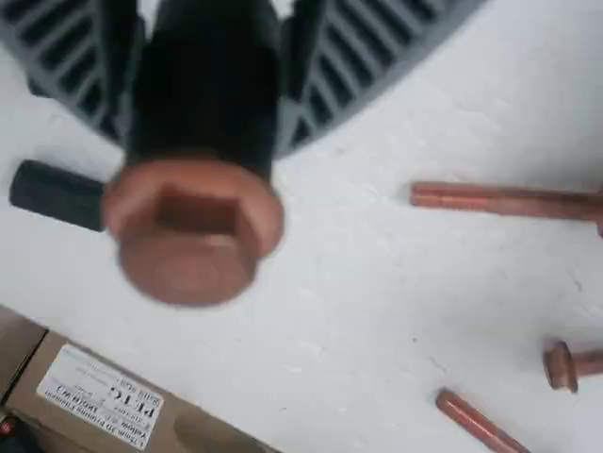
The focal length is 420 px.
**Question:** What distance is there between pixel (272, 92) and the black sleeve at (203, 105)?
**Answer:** 1.3cm

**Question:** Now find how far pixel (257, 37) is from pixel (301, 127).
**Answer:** 1.5cm

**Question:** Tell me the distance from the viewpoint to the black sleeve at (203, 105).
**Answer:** 5.3cm

